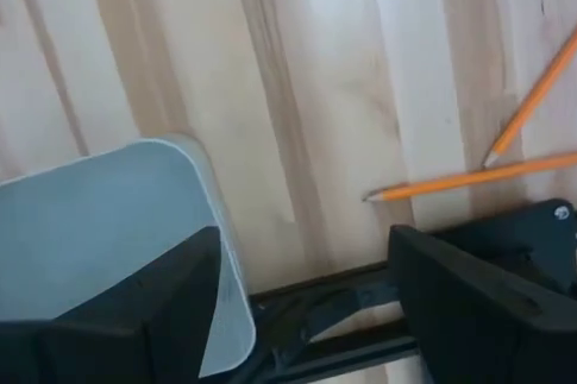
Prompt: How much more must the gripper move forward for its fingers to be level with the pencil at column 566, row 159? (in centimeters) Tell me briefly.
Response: Close to 17.9 centimeters.

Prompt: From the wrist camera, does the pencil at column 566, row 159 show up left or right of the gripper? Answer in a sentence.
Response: For the pencil at column 566, row 159, it's right.

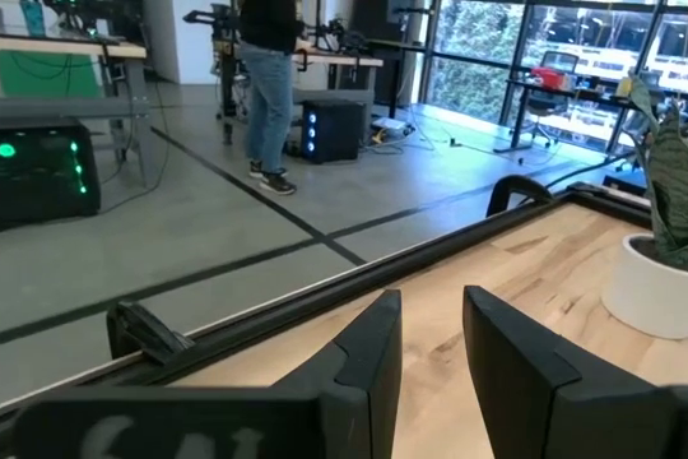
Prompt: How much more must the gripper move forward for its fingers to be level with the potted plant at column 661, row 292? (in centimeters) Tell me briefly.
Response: Close to 26.3 centimeters.

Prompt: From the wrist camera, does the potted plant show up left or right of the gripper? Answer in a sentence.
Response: For the potted plant, it's right.

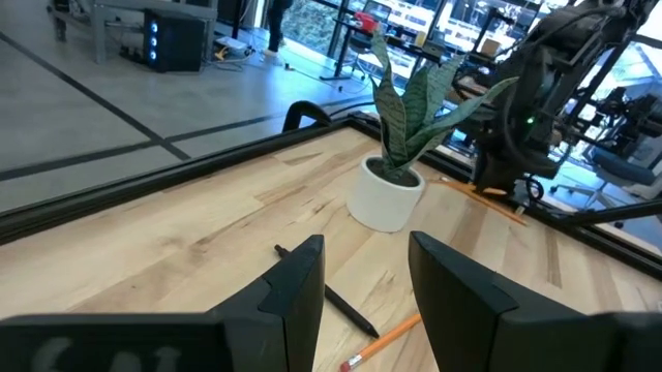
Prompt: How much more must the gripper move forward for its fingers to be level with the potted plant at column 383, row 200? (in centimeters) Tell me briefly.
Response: Close to 32.5 centimeters.

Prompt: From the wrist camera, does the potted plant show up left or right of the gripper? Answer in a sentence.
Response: For the potted plant, it's right.

